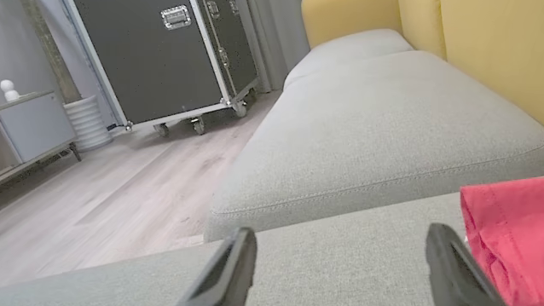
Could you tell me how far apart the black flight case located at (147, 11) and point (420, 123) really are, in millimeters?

2307mm.

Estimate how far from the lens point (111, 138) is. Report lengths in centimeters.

357.5cm.

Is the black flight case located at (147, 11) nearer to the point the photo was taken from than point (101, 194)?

Nope.

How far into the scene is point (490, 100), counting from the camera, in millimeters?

723mm.

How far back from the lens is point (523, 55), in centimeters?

71.0cm.

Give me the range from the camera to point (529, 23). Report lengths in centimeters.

67.7cm.

